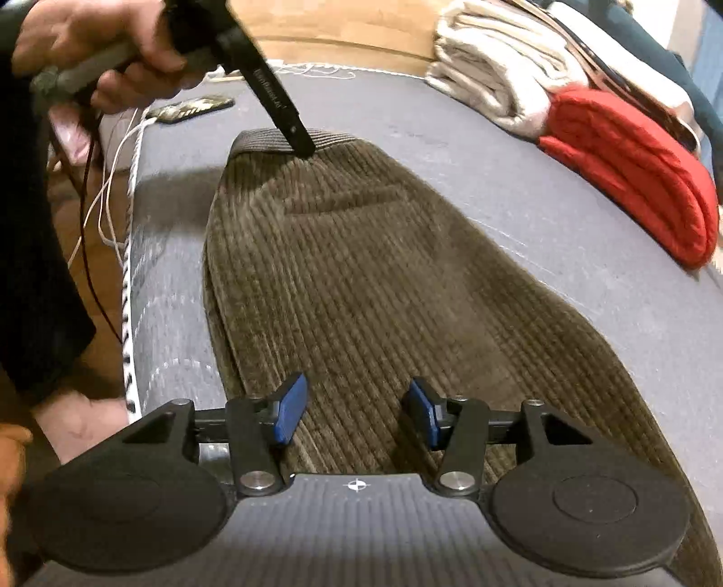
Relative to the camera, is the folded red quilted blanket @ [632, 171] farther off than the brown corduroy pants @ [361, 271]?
yes
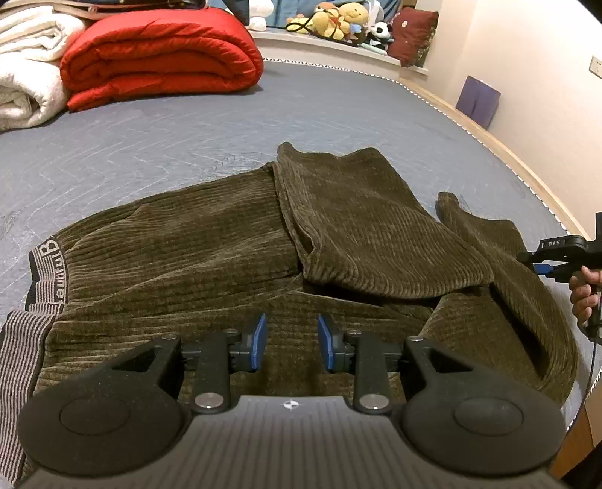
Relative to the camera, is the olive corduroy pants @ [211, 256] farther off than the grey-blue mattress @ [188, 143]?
no
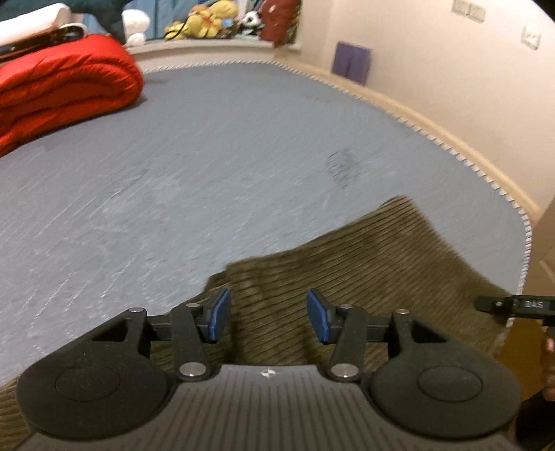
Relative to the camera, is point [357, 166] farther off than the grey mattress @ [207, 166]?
yes
